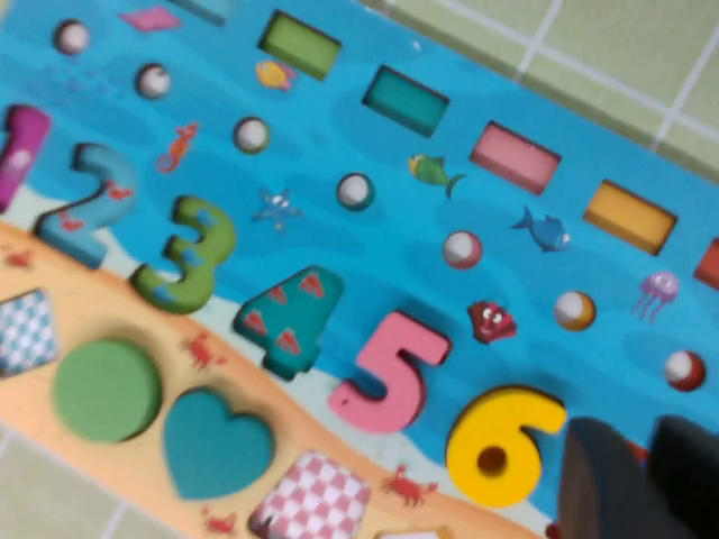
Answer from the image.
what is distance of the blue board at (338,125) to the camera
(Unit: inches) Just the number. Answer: 9.3
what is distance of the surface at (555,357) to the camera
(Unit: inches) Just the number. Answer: 8.9
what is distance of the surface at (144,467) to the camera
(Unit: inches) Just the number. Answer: 9.5
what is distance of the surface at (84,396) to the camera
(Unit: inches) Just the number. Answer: 9.4
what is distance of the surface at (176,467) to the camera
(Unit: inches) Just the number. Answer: 9.2
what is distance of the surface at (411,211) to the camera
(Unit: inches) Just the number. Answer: 9.1
